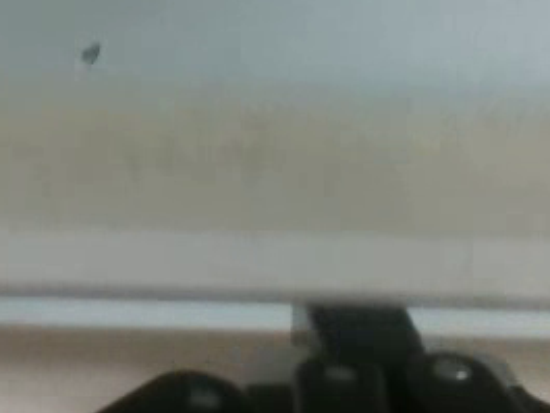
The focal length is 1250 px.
(1) What distance separates pixel 441,1 from the camera? Use cm. Just the number.
Solution: 31.5
(2) is the camera less than 20 cm away from pixel 268,61
Solution: no
(3) How far into the scene is pixel 320,46, counting from the camera? Use cm. Just the number.
Solution: 31.0
(4) How far away does pixel 526,9 sit from the point where this was shot? Use cm. Just the number.
Solution: 31.8
(5) Pixel 98,11: less than 20 cm from camera?
Solution: no
(6) How far from the camera would you say pixel 328,65 is? Use cm. Just the number.
Solution: 30.9
(7) Tell me how far it is between pixel 320,46 and pixel 285,15. Use cm. Just the number.
Solution: 1.2
